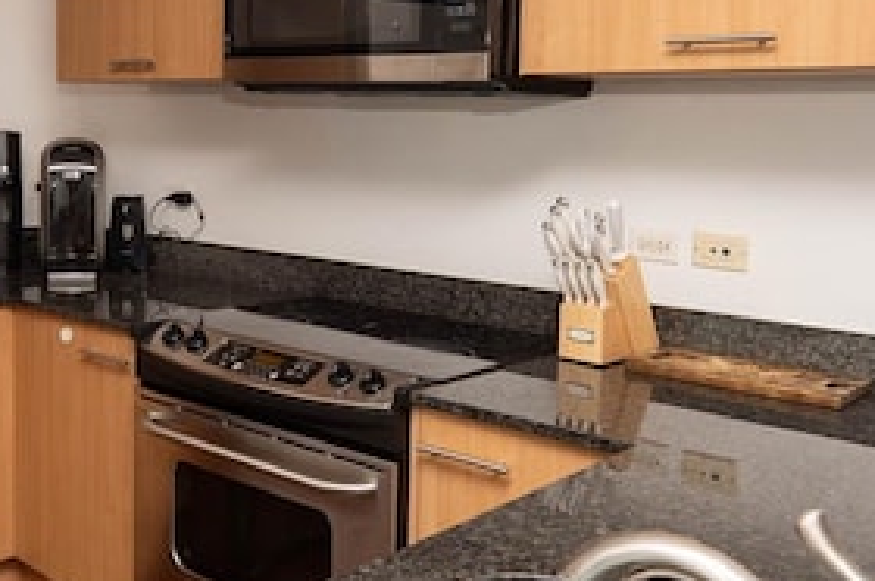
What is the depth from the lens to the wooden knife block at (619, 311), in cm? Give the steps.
Opposite edges: (621, 257), (621, 364)
Real size parallel to the image plane ≈ 21.4 cm
Size in the image = 364 - 257 = 107 px
Focal length ≈ 1080 px
Distance = focal length × real size / size in the image = 1080 × 21.4 / 107 = 216.0 cm
